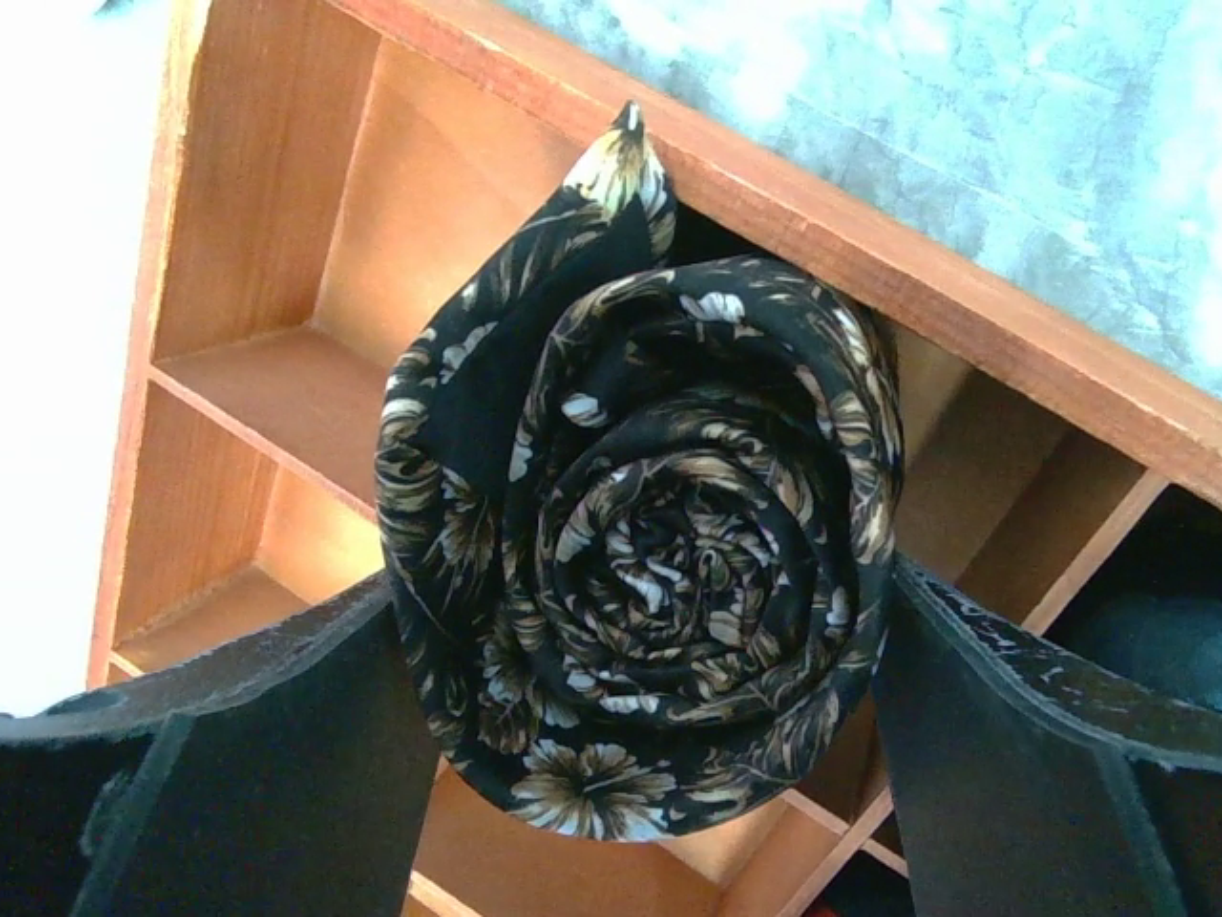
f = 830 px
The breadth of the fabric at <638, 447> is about 68 millimetres.
